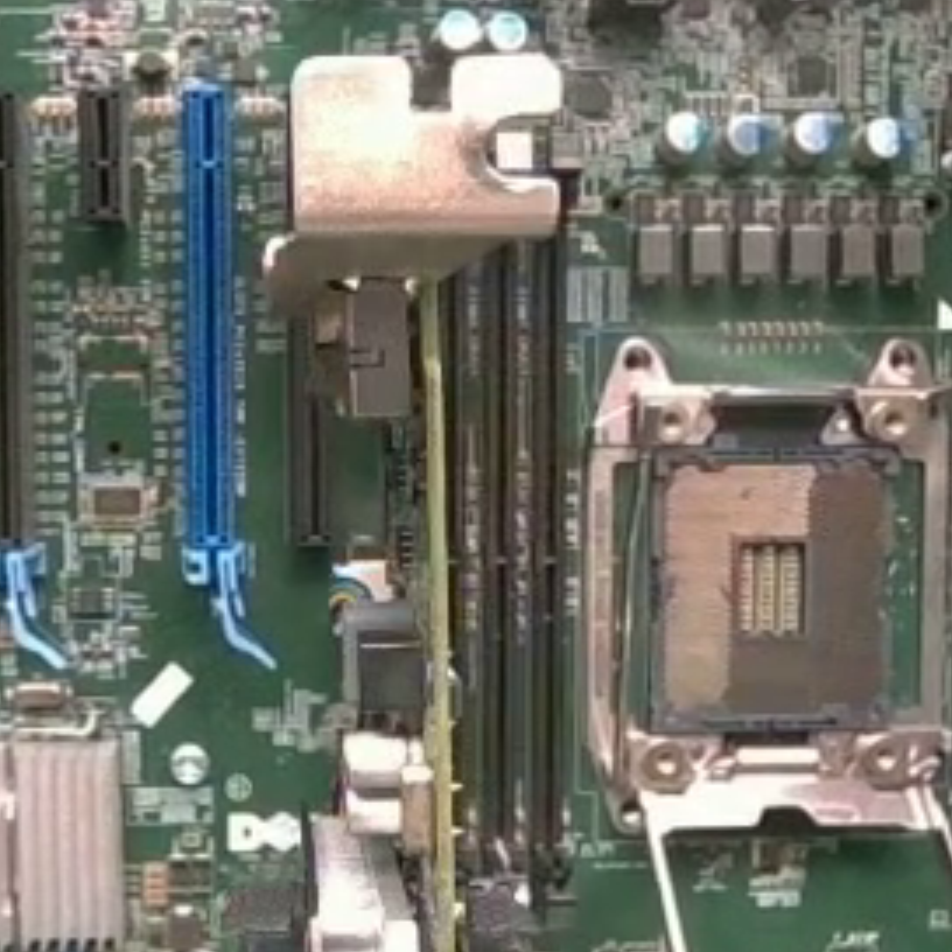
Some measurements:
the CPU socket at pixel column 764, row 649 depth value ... 286mm
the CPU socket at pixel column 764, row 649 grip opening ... 77mm
